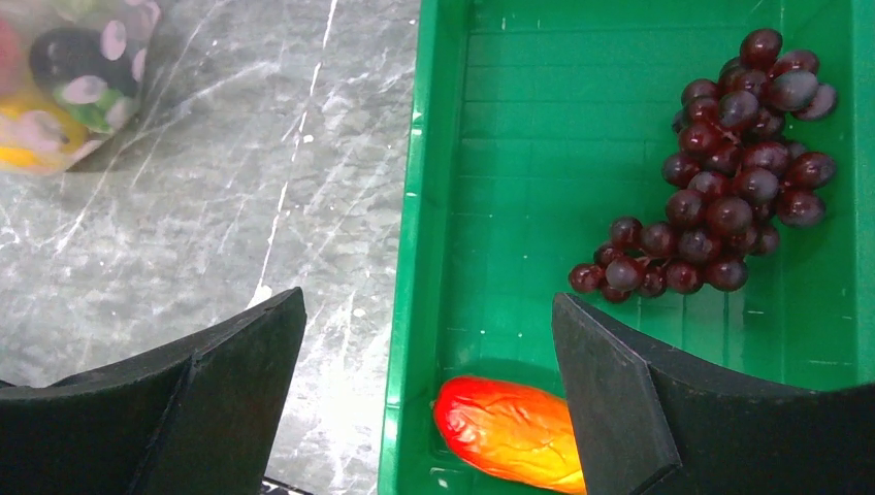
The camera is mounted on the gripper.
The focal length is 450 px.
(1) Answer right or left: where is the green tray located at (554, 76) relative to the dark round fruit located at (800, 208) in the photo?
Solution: left
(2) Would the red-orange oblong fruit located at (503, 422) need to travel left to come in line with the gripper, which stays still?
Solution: yep
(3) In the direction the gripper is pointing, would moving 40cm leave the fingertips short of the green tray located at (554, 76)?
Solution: nope
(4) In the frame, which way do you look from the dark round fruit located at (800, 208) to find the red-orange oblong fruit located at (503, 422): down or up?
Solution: down
